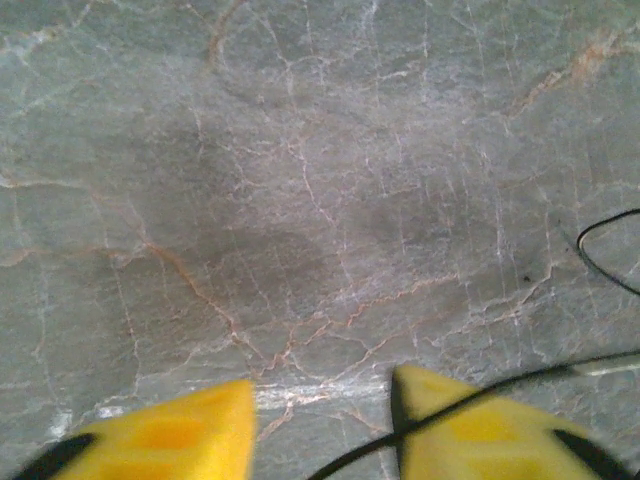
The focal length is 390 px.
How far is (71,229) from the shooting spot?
9.8cm

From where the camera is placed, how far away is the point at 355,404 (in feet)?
0.43

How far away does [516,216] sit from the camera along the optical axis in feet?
0.45

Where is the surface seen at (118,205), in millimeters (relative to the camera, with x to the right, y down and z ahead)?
(-50, -9, 100)

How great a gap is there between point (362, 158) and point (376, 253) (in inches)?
1.17

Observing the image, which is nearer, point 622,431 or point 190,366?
point 190,366

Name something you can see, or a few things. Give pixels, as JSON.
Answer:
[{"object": "thin black strand", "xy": [500, 385]}]

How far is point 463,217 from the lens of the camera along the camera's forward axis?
0.428 feet

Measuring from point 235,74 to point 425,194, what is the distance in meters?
0.07

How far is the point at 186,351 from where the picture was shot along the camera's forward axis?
0.368 ft

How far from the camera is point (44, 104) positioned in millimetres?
92

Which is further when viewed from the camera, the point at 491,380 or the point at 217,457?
the point at 491,380

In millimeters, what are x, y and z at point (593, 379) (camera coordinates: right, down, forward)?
(117, 58, 163)

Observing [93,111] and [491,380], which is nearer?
[93,111]

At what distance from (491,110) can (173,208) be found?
103 millimetres

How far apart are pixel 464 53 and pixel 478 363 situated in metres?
0.11

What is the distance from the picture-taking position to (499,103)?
12.6 centimetres

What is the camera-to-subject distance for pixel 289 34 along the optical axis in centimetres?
10.4
